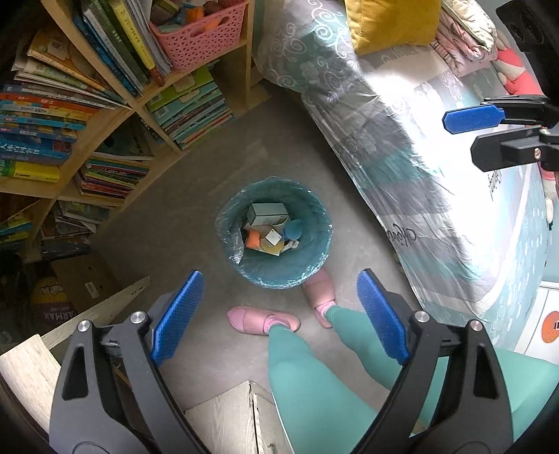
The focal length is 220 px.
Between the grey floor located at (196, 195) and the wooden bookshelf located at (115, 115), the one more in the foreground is the wooden bookshelf.
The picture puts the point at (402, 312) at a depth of 72 millimeters.
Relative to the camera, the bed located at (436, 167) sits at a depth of 348 millimeters.
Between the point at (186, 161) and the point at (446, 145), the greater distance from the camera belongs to the point at (186, 161).
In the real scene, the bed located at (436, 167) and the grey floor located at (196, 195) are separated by 703 millimeters, point to point.
